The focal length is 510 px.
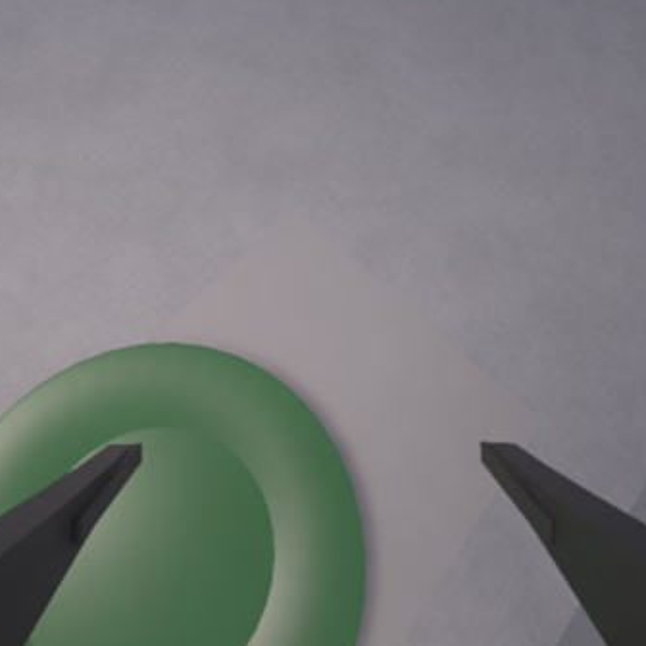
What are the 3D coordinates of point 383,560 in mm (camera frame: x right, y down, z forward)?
(39, 154, 370)

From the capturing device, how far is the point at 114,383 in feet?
1.17

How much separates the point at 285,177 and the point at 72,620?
0.35 metres

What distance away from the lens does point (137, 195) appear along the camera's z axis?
411mm

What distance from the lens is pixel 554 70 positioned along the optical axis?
1.728 feet

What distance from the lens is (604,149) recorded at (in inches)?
19.87

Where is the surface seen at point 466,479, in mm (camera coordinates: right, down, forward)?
(101, 109, 394)

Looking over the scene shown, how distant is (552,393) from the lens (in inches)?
16.66

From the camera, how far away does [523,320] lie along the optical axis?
1.434 ft

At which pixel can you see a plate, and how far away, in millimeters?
[172,575], 343 millimeters

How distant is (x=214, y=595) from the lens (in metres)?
0.34

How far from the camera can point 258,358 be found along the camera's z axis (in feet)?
1.28
